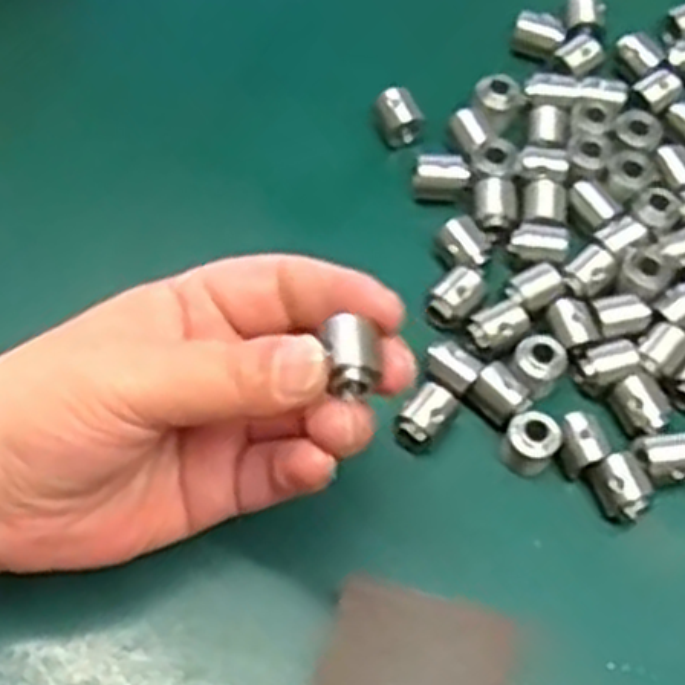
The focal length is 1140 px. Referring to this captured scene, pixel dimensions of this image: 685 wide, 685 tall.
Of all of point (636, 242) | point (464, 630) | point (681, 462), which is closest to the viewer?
point (464, 630)

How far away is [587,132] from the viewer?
1.353ft

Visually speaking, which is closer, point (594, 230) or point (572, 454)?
point (572, 454)

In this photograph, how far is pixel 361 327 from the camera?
0.935 ft

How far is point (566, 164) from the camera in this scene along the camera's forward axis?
1.340 feet

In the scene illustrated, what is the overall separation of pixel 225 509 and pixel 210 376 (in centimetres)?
5.3

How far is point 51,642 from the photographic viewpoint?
1.081ft

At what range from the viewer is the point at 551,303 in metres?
0.382

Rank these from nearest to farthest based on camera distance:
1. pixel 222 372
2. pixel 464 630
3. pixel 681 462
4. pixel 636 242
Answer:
pixel 222 372 → pixel 464 630 → pixel 681 462 → pixel 636 242

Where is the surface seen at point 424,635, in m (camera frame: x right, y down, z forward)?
(0.022, 0.080, 0.309)

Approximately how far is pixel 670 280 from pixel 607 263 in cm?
2.1

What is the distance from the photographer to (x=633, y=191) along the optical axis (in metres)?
0.403

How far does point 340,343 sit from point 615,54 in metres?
0.223

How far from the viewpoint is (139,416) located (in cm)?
28.1

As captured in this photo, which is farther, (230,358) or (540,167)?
(540,167)

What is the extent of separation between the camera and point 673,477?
0.356 meters

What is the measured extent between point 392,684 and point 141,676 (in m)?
0.075

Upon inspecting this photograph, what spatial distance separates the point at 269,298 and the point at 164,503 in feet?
0.208

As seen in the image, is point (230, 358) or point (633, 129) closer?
point (230, 358)

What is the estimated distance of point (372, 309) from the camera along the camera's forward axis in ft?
0.950

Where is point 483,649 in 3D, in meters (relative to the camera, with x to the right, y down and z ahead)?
(0.039, 0.084, 0.309)

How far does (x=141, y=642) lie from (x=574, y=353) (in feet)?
0.540

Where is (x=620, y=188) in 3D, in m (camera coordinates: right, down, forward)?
(0.097, -0.054, 0.405)
